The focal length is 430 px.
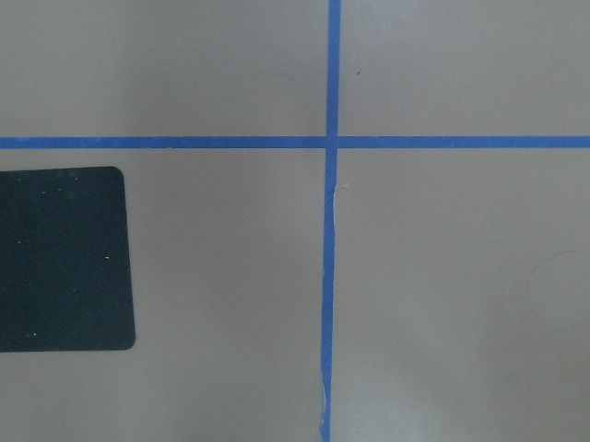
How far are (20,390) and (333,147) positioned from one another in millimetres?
365

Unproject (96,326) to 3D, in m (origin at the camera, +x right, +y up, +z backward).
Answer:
(-0.180, -0.097, -0.385)

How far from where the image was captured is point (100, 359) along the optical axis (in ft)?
1.277

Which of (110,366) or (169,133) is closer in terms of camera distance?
(169,133)

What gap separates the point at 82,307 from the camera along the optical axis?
15.09 inches

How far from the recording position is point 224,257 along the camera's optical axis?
375 mm

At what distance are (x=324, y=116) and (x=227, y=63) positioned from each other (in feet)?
0.305

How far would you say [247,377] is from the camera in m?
0.388

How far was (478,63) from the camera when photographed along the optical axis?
0.352 metres

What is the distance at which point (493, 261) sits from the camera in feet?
1.216

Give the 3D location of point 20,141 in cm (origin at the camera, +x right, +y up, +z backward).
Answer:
(-23.8, 6.8, -36.8)

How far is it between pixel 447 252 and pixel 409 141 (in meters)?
0.102

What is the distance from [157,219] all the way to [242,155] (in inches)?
3.72

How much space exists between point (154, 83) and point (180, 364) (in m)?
0.250

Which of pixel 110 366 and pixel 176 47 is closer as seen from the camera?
pixel 176 47

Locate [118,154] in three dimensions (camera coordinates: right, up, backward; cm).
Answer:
(-15.3, 5.7, -36.7)

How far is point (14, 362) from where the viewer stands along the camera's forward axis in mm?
392

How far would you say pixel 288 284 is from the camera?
37.7cm

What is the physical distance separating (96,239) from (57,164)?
73 millimetres

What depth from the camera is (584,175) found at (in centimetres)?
36.0
